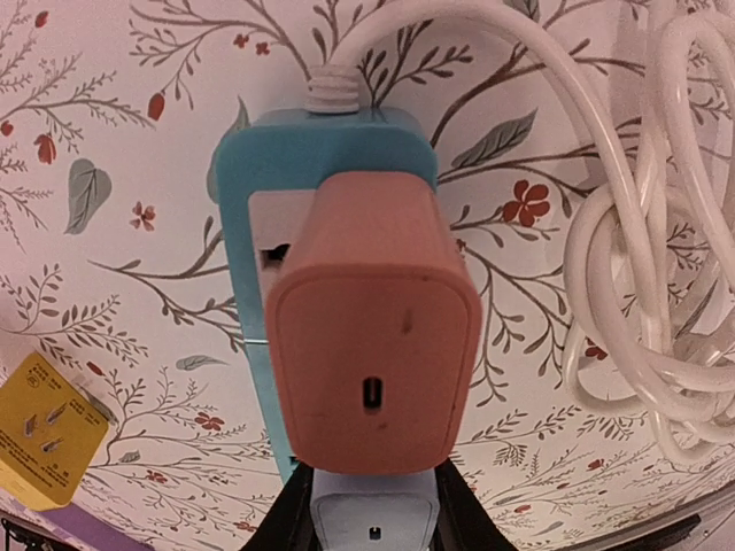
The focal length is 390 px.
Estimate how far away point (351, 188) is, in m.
0.066
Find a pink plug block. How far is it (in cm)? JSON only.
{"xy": [373, 310], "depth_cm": 4.5}
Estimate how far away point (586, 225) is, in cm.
9.9
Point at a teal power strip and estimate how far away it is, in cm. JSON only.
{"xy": [292, 149], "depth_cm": 7.6}
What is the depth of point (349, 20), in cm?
8.9
